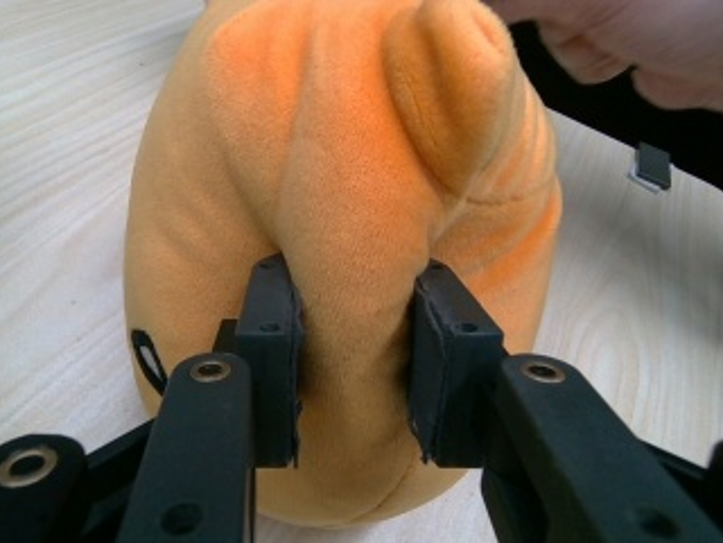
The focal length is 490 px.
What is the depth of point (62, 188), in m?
0.213
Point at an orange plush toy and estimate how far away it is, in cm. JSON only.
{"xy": [346, 150], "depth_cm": 8.7}
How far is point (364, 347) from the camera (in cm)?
9.0
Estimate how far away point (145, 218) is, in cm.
12.4
